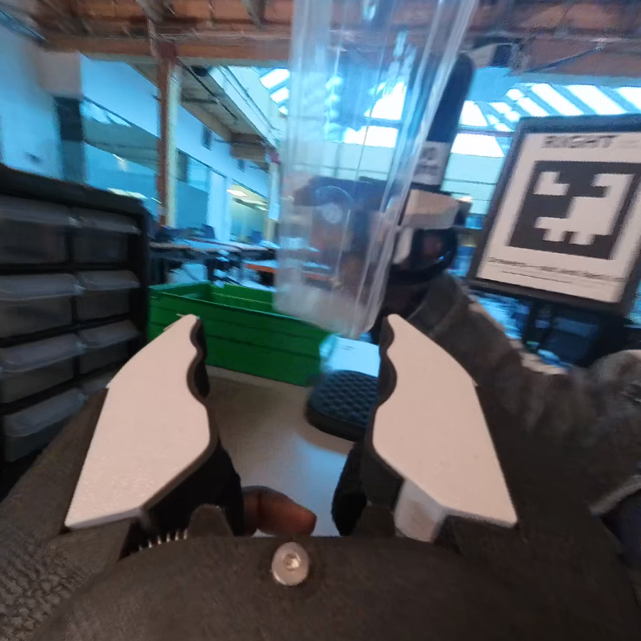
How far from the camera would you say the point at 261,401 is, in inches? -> 16.1in from the camera.
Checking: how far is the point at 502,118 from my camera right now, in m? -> The camera is 4.837m from the point at 502,118.
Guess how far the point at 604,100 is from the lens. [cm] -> Approximately 428.9cm.
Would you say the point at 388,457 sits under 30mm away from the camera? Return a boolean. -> False
